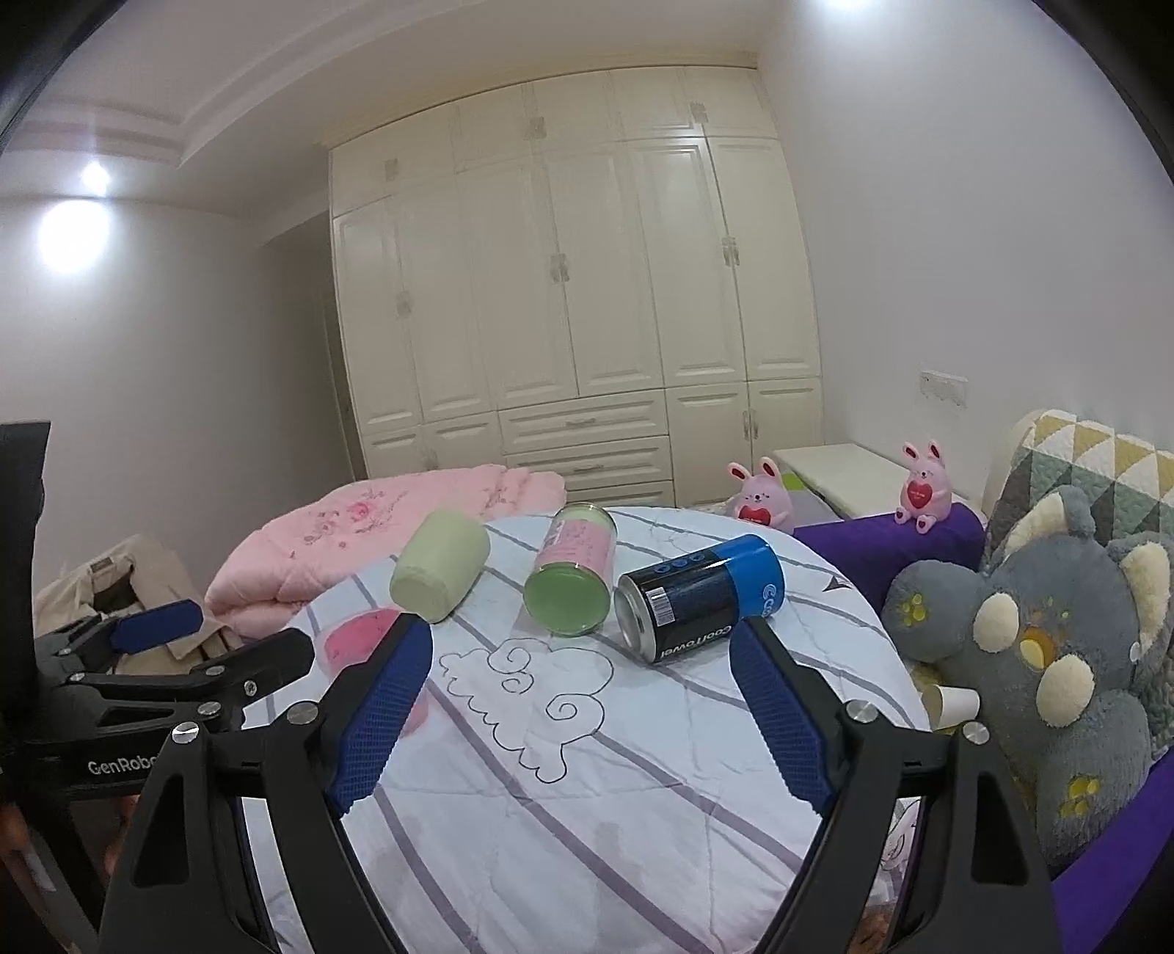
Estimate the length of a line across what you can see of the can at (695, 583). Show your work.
Physical size ≈ 6.1 cm
Edges: (686, 554), (714, 639)
Size in pixels = √((714 − 686)² + (639 − 554)²) = 89 px
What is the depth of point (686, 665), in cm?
28.5
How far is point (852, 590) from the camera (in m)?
0.329
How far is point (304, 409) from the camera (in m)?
2.947
